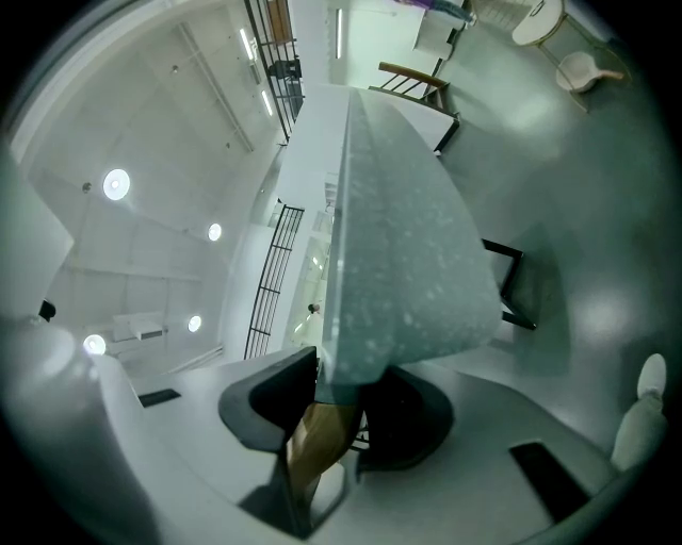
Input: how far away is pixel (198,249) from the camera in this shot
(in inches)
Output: Maybe 173.2 in.
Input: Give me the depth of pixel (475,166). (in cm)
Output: It's 136.5 cm away.
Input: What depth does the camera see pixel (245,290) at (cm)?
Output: Approximately 522.9 cm.
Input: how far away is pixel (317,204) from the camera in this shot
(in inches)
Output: Its depth is about 189.0 in.
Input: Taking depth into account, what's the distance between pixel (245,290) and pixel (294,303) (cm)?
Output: approx 183.9 cm
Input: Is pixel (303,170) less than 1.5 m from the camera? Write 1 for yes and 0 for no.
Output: 0
